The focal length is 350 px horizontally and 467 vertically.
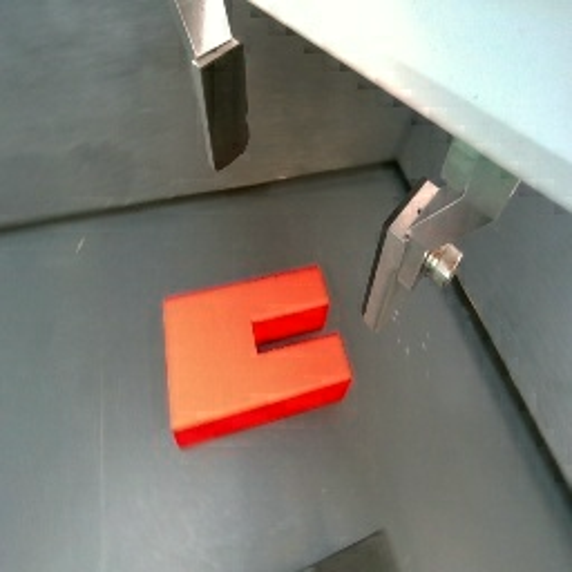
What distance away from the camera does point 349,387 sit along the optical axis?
22.1 centimetres

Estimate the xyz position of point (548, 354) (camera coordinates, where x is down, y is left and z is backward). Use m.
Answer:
(0.031, -0.165, -0.211)

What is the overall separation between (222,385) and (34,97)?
0.660ft

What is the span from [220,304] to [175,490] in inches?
3.19

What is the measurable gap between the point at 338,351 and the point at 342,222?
105 millimetres

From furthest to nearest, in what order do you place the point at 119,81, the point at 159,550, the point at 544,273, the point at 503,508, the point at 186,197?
the point at 186,197
the point at 119,81
the point at 544,273
the point at 503,508
the point at 159,550

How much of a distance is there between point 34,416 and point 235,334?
0.396 feet

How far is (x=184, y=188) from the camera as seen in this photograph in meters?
0.272

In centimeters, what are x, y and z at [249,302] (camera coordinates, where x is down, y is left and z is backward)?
(0.8, 1.9, -21.5)

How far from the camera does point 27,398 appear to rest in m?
0.203

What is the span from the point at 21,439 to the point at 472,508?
0.255 meters

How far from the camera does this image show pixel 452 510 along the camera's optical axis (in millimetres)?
193

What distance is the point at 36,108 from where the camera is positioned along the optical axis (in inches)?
9.44

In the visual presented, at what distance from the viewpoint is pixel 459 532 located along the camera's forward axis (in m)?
0.188

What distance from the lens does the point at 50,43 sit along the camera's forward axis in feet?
0.771

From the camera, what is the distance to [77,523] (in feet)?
0.582

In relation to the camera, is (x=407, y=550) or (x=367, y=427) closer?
(x=407, y=550)

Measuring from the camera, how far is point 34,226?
0.846 ft

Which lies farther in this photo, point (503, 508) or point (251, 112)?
point (251, 112)

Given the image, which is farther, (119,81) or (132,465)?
(119,81)

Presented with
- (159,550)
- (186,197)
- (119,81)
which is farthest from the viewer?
(186,197)

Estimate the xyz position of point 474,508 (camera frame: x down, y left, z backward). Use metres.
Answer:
(0.094, -0.110, -0.194)

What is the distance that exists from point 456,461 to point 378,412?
0.049m
